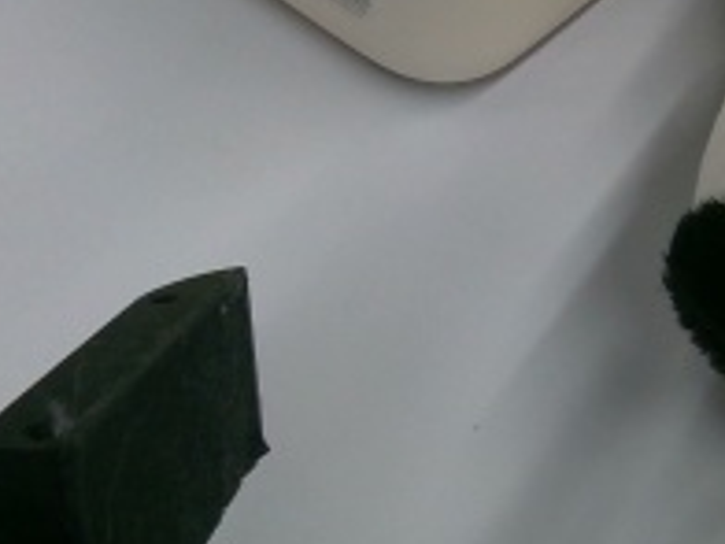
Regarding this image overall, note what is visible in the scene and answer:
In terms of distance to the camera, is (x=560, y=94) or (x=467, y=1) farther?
(x=560, y=94)

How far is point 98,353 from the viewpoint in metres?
0.082

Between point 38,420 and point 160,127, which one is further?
point 160,127

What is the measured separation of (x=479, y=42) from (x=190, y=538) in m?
0.172

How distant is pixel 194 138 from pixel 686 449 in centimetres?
15.9

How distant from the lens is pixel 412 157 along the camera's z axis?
0.777ft

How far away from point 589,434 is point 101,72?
17.6cm

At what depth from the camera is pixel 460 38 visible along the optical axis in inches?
8.63

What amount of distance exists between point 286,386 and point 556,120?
115 mm

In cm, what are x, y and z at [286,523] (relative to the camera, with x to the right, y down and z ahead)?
(-1.6, 5.6, 18.6)

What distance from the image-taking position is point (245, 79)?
9.92 inches

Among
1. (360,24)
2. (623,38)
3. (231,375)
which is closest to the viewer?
(231,375)

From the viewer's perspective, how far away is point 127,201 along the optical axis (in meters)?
0.231

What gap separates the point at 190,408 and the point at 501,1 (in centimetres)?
15.9

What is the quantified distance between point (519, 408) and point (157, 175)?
0.118 metres

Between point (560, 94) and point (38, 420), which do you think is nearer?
point (38, 420)

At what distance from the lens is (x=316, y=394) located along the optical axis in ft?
0.661

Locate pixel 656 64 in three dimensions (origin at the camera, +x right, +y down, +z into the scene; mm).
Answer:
(98, -70, 255)

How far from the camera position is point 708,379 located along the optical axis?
0.651ft

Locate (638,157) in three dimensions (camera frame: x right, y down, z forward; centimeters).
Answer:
(8.4, -3.5, 23.5)

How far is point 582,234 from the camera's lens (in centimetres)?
22.2

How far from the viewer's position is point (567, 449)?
0.191 metres

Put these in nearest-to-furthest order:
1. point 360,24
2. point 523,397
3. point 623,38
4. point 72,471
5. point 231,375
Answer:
1. point 72,471
2. point 231,375
3. point 523,397
4. point 360,24
5. point 623,38
